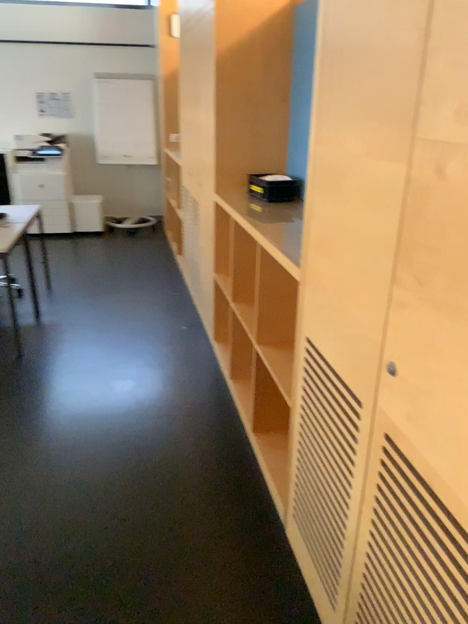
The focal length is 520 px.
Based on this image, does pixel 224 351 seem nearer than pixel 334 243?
No

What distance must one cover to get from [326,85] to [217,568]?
1650 mm

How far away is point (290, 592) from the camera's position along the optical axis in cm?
179

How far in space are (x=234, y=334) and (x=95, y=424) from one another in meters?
0.93

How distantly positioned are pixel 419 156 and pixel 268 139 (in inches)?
88.6

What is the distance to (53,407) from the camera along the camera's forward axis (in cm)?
285

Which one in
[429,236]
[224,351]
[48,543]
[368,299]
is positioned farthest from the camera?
[224,351]

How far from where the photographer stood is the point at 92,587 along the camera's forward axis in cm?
180

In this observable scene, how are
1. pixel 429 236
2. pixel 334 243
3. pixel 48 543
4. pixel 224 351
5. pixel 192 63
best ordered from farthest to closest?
pixel 192 63
pixel 224 351
pixel 48 543
pixel 334 243
pixel 429 236

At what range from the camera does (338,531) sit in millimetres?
1516

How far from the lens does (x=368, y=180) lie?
1.21 metres

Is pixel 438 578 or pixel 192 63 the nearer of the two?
pixel 438 578

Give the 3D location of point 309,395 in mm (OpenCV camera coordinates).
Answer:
(258, 302, 1746)

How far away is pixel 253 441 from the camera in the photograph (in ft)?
8.27

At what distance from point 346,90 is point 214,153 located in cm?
186

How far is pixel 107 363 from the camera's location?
10.9 ft

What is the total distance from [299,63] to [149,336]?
2.03 m

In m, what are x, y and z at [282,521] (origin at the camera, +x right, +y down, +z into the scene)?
(0.20, 0.86, 2.07)

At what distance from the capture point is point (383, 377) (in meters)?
1.18

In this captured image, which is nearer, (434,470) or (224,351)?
(434,470)

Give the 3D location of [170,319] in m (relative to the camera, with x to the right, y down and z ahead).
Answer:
(-0.48, 0.11, 4.02)

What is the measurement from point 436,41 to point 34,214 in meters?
3.73

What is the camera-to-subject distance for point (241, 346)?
2.90 m
